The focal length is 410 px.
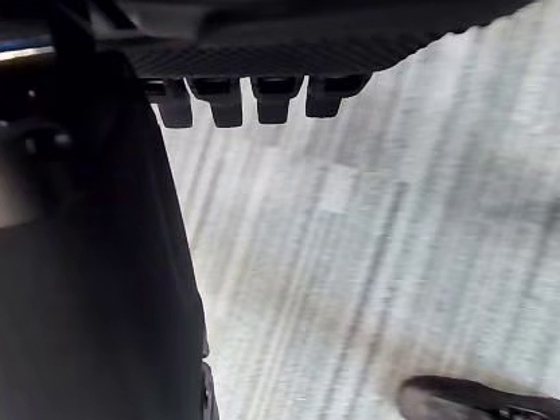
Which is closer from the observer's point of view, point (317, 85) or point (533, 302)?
point (317, 85)

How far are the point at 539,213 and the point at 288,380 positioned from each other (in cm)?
38.8

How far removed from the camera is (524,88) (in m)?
0.537

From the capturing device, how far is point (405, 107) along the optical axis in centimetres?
57.3

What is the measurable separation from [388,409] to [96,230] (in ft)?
1.976

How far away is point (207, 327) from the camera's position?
0.644 metres

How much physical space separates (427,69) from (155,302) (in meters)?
0.590

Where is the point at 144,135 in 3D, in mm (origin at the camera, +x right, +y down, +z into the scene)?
(-20, -11, 58)

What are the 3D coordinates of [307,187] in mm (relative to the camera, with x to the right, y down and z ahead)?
(39, -33, 608)

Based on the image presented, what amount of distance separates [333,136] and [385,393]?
350mm

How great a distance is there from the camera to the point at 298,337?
604mm

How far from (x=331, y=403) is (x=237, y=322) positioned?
0.547 feet

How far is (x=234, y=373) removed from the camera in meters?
0.629

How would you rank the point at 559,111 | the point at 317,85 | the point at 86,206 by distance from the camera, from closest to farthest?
the point at 86,206, the point at 317,85, the point at 559,111

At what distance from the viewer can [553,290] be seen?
52.5 cm

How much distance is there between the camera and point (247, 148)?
25.15 inches

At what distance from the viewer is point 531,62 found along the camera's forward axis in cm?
53.5

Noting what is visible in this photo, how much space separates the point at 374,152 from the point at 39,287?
0.568 metres

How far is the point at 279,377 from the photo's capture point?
0.610 meters

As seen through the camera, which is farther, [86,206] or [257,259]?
[257,259]

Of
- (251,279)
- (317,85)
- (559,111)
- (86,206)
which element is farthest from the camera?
(251,279)

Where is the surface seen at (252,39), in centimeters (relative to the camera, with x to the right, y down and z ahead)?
(-0.4, -2.5, 5.8)

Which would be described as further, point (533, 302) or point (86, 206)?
point (533, 302)
